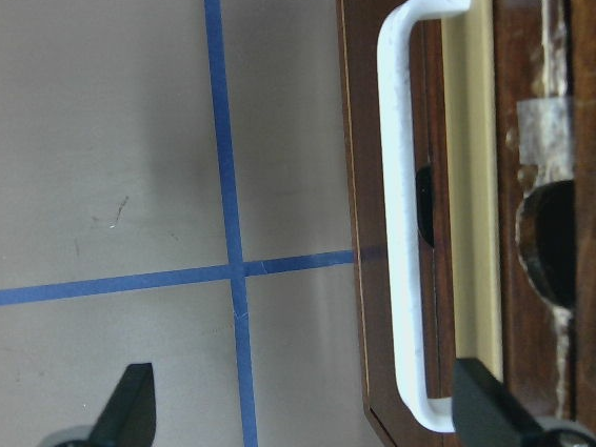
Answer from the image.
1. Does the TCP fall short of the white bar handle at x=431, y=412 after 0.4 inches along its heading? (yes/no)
Yes
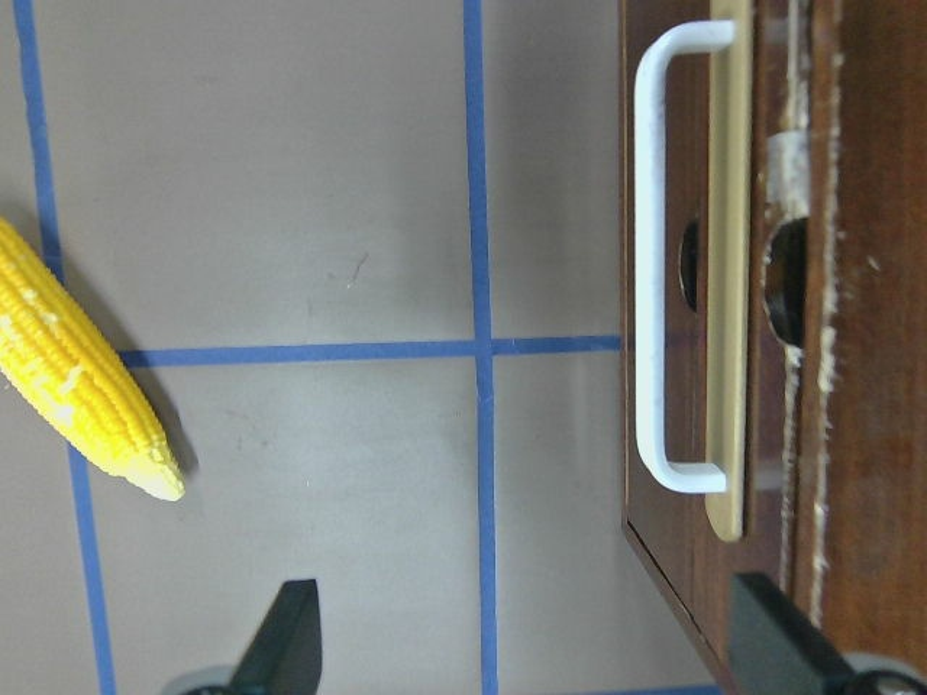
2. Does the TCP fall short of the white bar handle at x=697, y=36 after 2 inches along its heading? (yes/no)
Yes
